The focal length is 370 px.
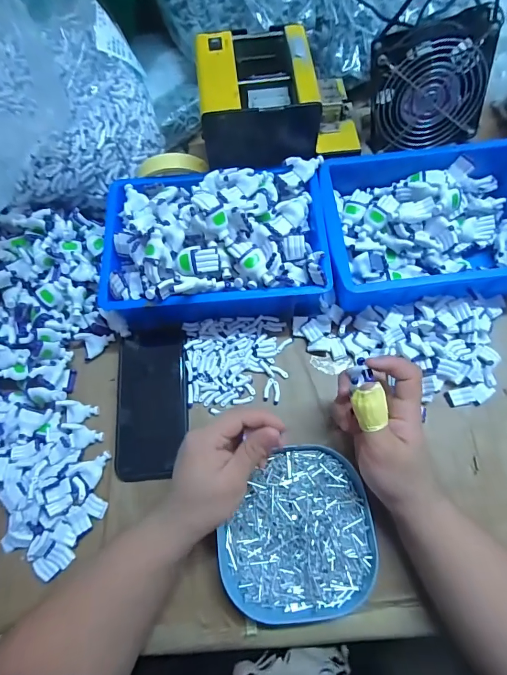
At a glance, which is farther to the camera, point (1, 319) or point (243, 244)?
point (1, 319)

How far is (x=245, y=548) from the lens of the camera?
35.0 centimetres

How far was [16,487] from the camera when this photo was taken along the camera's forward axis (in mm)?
373

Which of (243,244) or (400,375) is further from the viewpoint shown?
(243,244)

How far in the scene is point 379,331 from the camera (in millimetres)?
419

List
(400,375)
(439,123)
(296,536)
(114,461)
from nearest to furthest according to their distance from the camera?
1. (400,375)
2. (296,536)
3. (114,461)
4. (439,123)

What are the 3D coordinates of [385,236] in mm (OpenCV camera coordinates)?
(155, -118, 430)

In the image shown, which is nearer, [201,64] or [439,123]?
[201,64]

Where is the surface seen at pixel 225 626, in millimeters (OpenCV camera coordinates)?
(-26, 276, 346)

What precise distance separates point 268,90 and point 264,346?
0.954 feet

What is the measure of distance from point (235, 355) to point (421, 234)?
0.848ft

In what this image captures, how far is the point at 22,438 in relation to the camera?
39.4 centimetres

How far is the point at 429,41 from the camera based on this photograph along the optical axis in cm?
39.5

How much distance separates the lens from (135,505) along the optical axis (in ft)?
1.271

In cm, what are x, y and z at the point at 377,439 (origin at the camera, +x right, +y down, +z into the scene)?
(10.3, 8.5, 30.2)

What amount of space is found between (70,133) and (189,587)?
0.509 metres

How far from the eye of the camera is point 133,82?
18.61 inches

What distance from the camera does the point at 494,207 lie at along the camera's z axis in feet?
1.458

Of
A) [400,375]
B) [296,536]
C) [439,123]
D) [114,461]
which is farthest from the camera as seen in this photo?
[439,123]

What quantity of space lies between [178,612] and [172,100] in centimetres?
64.1

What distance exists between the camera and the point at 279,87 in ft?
1.363

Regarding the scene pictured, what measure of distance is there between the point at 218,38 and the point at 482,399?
0.489 metres

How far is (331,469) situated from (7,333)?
1.281 feet
